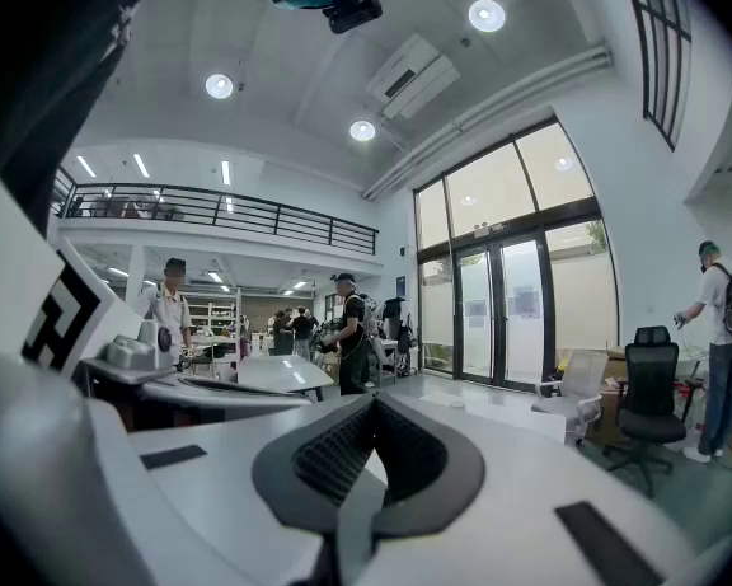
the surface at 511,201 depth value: 259.0 cm
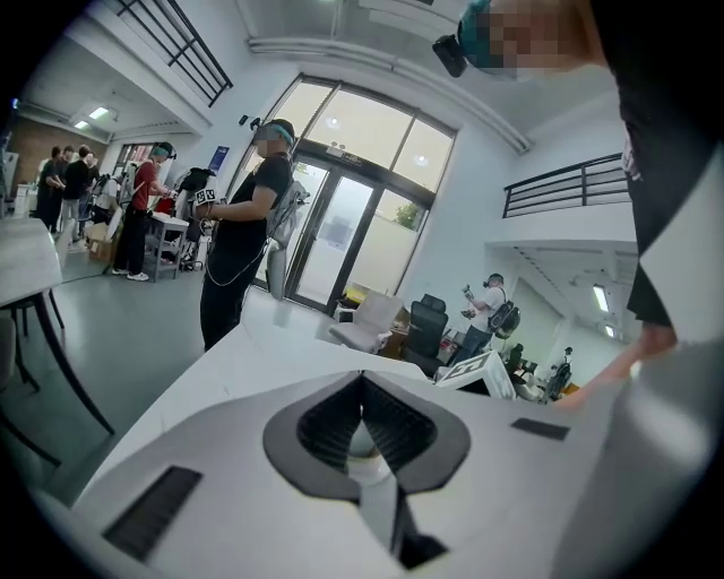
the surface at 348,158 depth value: 249.4 cm
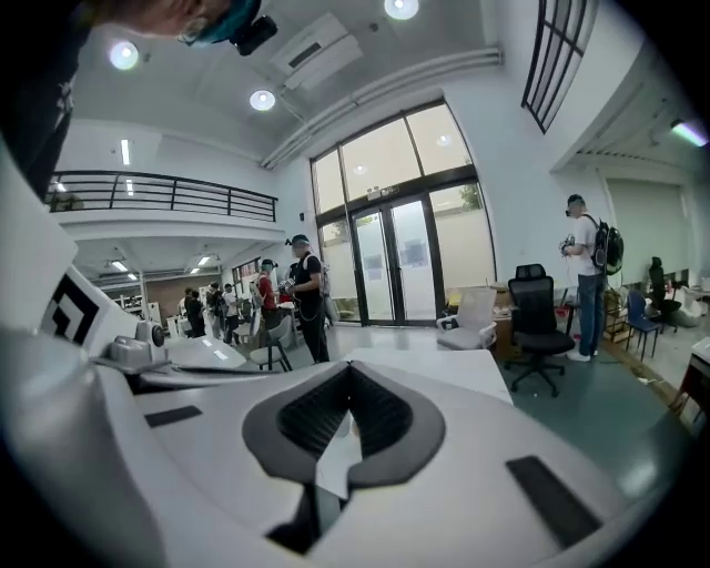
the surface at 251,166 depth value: 365.6 cm
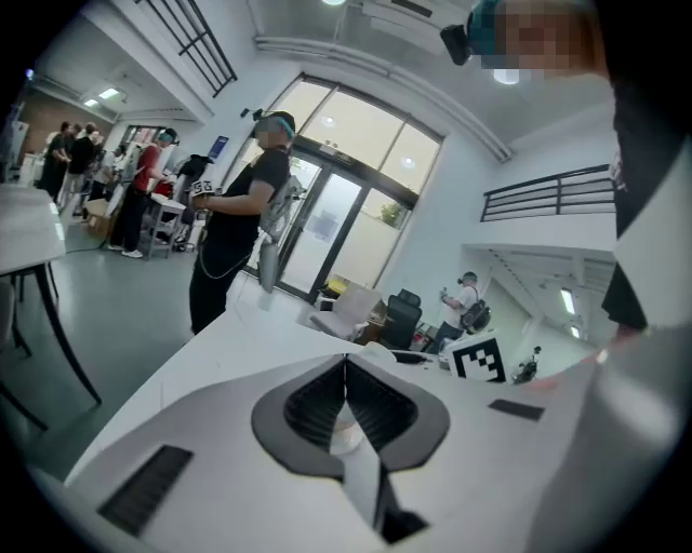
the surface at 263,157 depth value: 68.5 cm
